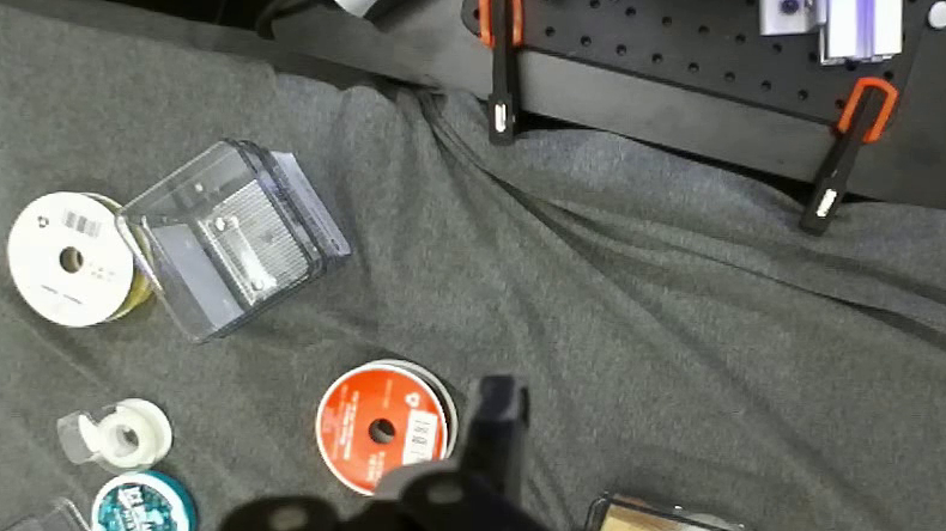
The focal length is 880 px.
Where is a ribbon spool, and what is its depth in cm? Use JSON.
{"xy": [80, 281], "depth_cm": 65.7}
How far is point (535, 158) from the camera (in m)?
0.625
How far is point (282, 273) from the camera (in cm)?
63.0
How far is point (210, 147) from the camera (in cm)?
66.1
